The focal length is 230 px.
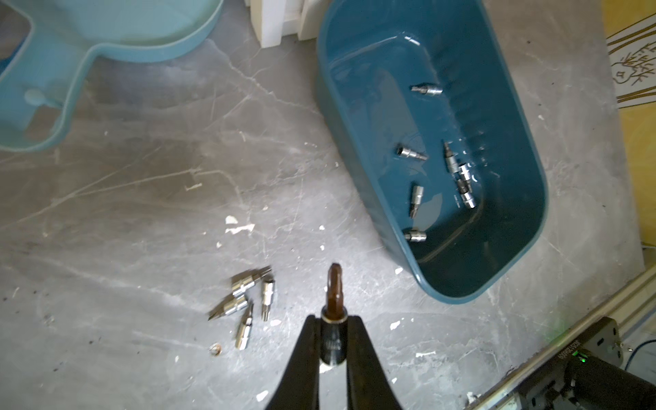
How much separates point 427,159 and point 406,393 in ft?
0.783

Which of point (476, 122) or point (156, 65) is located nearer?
point (156, 65)

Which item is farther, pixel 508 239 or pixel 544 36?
pixel 544 36

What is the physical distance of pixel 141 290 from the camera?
0.587 feet

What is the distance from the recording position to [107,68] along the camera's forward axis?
6.84 inches

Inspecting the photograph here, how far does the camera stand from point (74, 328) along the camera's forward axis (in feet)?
0.547

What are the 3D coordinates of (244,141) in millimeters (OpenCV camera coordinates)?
(-75, -47, 202)

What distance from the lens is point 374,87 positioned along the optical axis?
0.235 meters

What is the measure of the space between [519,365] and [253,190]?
15.46 inches

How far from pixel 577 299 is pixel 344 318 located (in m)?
0.447

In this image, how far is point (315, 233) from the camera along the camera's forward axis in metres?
0.220

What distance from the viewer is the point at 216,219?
19.5 centimetres

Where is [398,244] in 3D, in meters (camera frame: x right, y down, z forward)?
(0.052, 0.032, 0.173)

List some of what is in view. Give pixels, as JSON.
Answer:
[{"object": "storage box", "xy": [346, 155]}]

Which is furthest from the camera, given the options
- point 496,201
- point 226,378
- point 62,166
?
point 496,201

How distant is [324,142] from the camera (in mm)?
223

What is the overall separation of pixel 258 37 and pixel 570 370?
524mm

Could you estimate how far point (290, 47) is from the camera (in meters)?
0.214
